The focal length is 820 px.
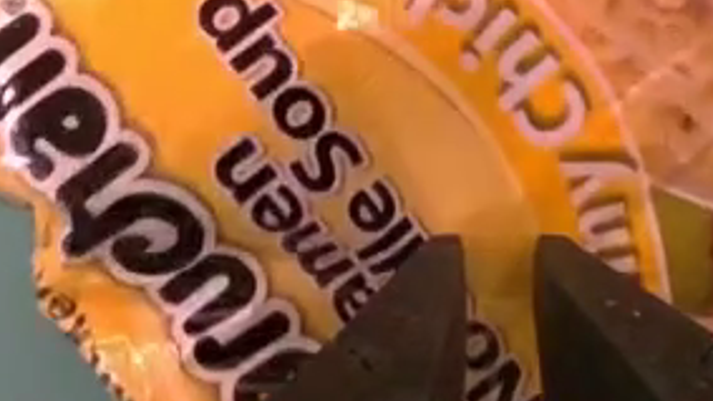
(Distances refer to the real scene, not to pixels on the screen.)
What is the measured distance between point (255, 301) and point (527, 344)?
34mm

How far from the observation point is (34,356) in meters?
0.131

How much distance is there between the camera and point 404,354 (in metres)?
0.073

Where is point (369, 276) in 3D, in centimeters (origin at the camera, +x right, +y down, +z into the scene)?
(0.2, 0.9, 10.2)

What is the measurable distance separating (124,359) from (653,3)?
8.0cm

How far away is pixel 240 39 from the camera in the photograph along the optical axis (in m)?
0.098

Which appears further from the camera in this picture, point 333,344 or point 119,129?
point 119,129

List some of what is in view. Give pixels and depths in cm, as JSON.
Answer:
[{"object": "yellow maruchan chicken ramen packet", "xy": [444, 147], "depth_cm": 10.2}]

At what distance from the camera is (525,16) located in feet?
0.326

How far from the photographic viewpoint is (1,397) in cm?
13.0

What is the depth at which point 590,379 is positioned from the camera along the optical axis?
0.262 feet

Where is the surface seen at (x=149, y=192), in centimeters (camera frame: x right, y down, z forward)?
(-2.4, -0.1, 9.9)

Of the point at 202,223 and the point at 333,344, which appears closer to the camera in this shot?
the point at 333,344

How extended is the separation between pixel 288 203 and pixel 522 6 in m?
0.038

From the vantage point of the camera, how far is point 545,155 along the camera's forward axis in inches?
4.03

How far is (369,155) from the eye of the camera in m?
0.101

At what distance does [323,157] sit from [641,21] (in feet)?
0.147
